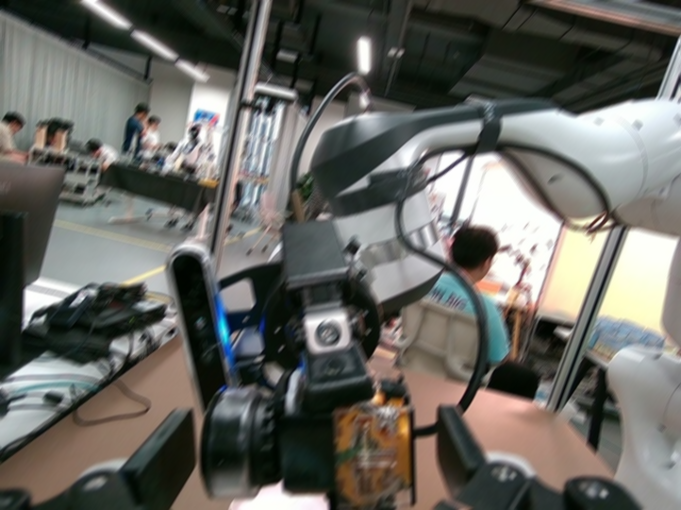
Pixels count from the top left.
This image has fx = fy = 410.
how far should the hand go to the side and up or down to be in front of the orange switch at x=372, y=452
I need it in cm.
right by 2.1 cm / down by 1.1 cm
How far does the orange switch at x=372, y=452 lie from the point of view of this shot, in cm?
15.7 cm
